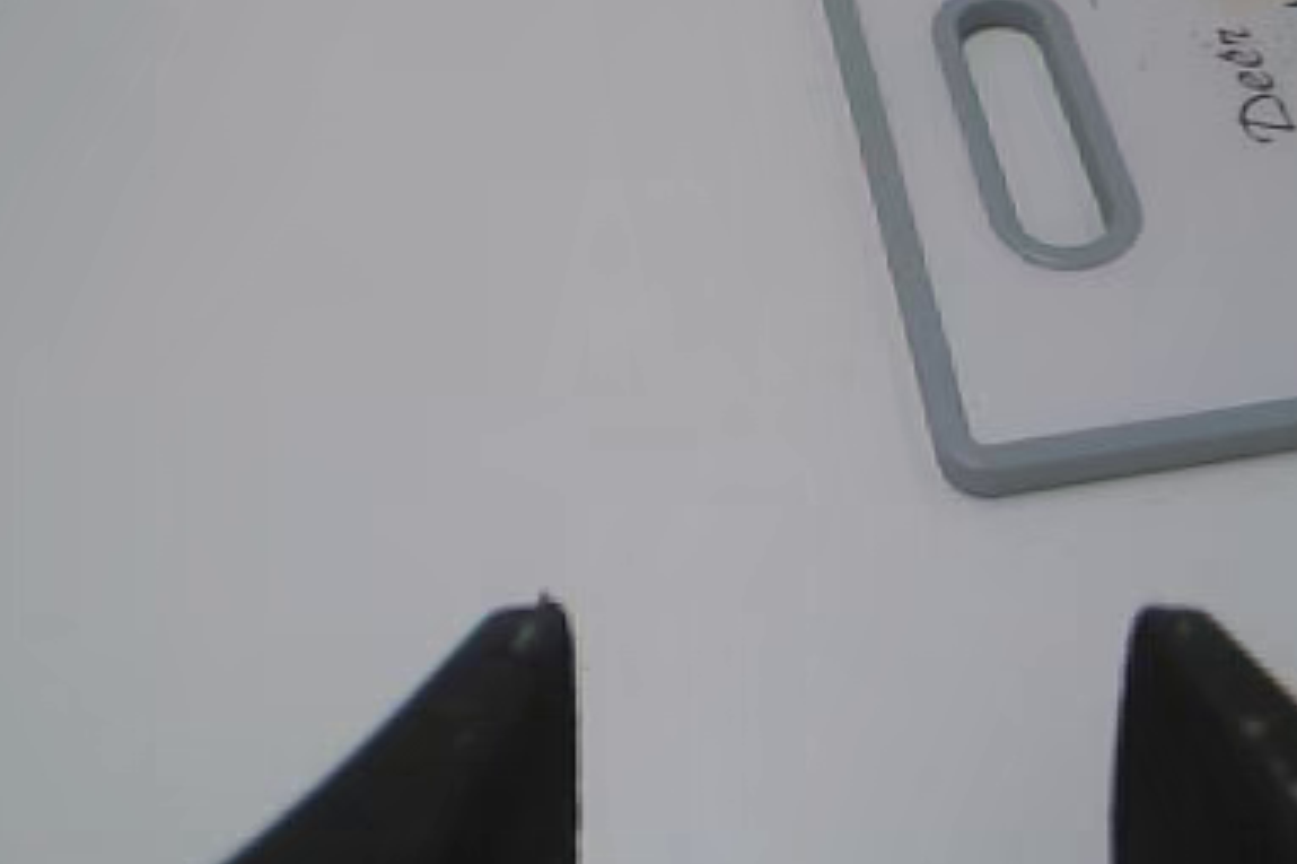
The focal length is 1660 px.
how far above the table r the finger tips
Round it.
23 cm.
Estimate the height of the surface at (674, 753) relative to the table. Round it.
0 cm.
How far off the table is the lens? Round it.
34 cm.
